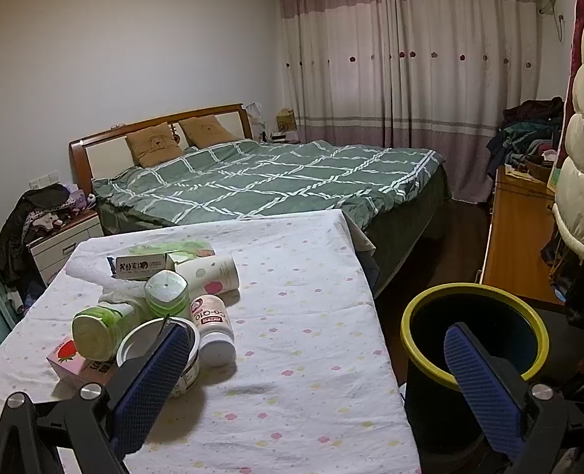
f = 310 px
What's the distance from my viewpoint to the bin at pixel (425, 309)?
1.5 ft

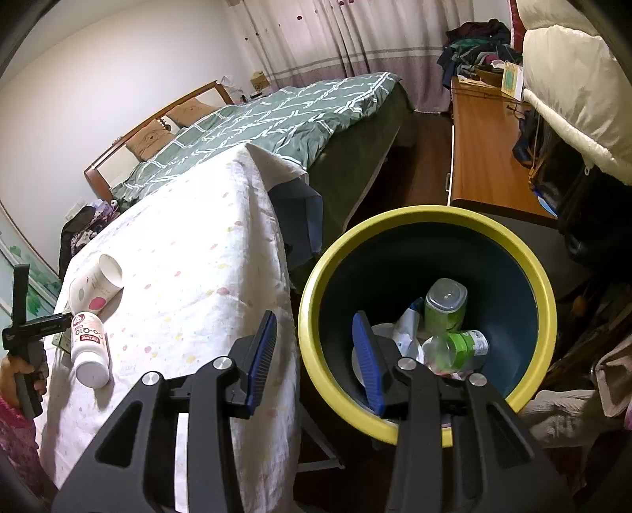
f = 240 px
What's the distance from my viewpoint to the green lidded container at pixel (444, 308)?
0.8 ft

